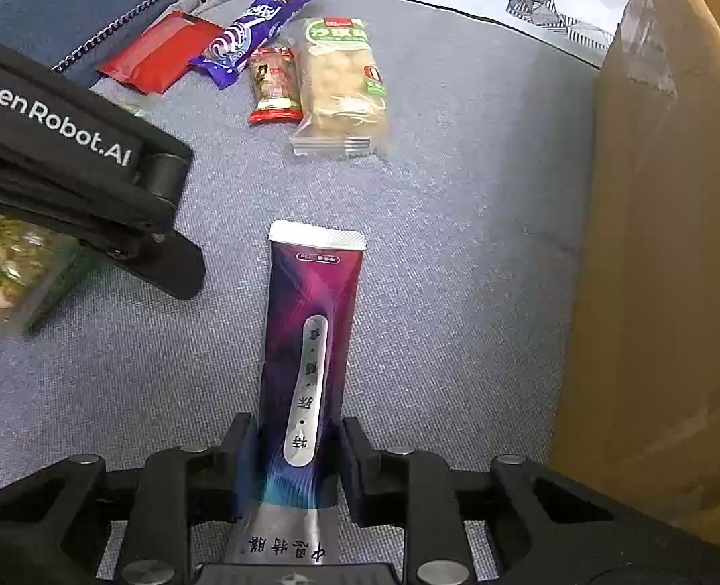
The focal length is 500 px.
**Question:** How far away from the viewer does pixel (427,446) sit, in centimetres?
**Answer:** 17.2 centimetres.

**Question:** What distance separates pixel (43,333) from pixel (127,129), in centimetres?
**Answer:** 13.4 centimetres.

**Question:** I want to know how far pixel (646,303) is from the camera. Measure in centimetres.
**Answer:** 13.7 centimetres.

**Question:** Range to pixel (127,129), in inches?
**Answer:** 3.3 inches.

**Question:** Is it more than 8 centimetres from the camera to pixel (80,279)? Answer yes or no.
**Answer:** Yes.

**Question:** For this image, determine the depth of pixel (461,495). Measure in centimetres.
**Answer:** 8.7 centimetres.

